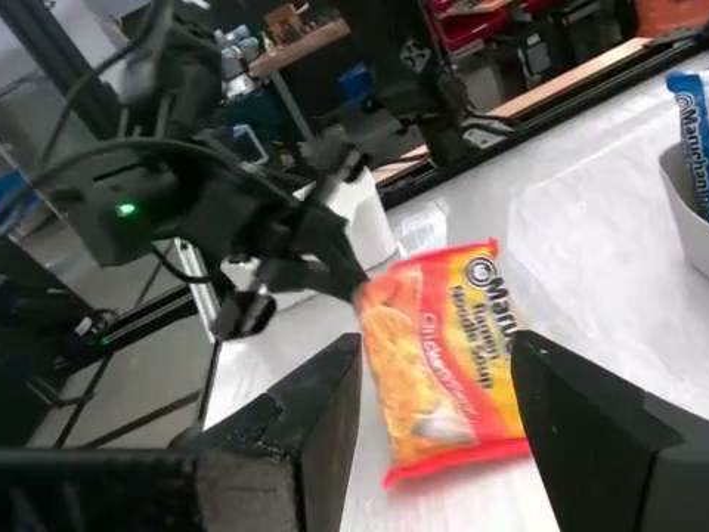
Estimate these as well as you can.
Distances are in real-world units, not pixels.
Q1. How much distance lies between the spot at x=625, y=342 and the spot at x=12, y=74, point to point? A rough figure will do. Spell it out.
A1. Five hundred thirty-two centimetres.

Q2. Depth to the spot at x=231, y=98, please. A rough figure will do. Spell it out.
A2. Two hundred fifty-eight centimetres.

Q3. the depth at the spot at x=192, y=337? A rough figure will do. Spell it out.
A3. Two hundred fifty-two centimetres.

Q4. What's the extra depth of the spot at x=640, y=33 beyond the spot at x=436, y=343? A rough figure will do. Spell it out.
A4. Two hundred twenty-one centimetres.

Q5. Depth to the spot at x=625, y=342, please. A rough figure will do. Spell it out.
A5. Thirty-one centimetres.

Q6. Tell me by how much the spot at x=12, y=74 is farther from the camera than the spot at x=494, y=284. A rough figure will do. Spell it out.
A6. Three hundred ninety-seven centimetres.

